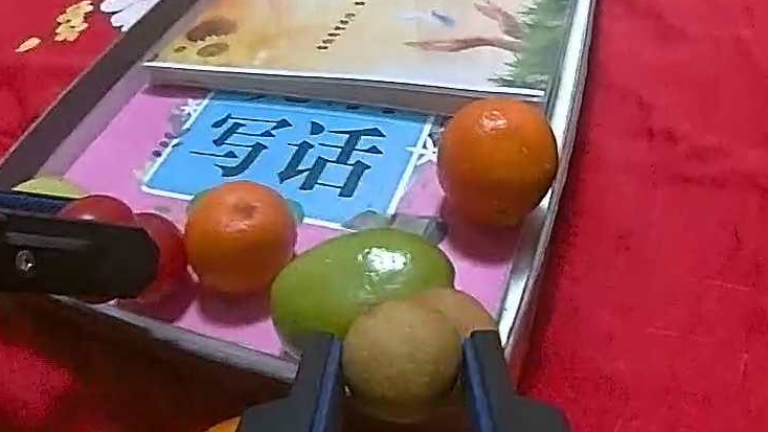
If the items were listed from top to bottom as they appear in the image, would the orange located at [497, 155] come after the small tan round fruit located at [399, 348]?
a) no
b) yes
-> a
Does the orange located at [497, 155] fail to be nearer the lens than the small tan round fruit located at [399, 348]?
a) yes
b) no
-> a
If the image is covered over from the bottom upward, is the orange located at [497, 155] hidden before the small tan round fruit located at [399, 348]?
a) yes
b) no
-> b
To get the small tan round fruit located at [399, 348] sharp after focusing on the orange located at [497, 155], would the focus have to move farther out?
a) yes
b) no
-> b
